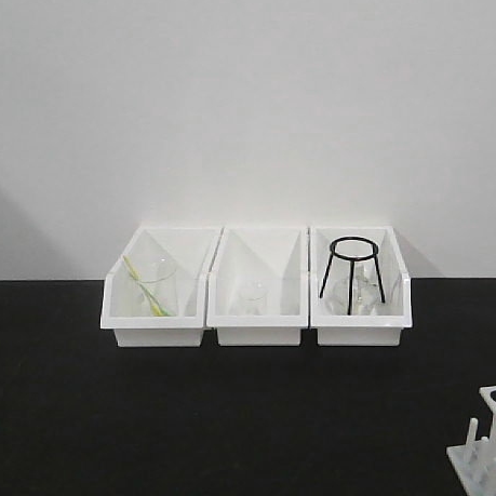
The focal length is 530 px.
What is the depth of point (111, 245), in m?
1.009
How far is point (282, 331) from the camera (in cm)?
82.6
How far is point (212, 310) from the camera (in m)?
0.808
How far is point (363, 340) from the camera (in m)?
0.836
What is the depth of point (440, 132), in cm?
91.7
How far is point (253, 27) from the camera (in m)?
0.850
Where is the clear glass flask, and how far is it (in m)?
(365, 303), 0.910 m
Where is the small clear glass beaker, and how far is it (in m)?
(253, 293), 0.972 m
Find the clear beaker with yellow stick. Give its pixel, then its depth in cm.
(158, 286), 98.9 cm
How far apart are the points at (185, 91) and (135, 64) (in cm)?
9.0
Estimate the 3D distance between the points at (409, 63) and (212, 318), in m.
0.518
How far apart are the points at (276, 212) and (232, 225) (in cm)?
8.4
